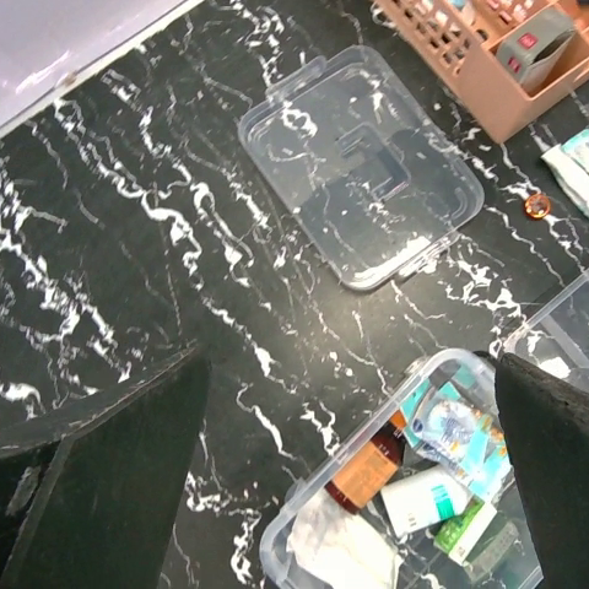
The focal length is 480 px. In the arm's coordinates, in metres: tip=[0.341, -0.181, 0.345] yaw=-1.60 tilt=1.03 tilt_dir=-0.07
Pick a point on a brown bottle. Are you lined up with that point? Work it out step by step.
Brown bottle: at (373, 465)
Spot straight below the gripper: (335, 369)
Gap right in the image ≈ 0.033 m
Gap up in the image ≈ -0.084 m
Image right, in the arm's axes = (cos(yaw), sin(yaw)) = (cos(-1.60), sin(-1.60)) = (-0.029, -1.000)
Image up, in the arm's axes = (-sin(yaw), cos(yaw)) = (1.000, -0.029)
Move = gap right × image right + gap up × image up = 0.033 × (-0.029, -1.000) + (-0.084) × (1.000, -0.029) = (-0.085, -0.031) m
Target = tip + move = (0.341, -0.181) + (-0.085, -0.031) = (0.256, -0.212) m
Distance to move = √((-0.085)² + (-0.031)²) = 0.090 m
Lined up (within 0.02 m)? 0.090 ≥ 0.02, so no
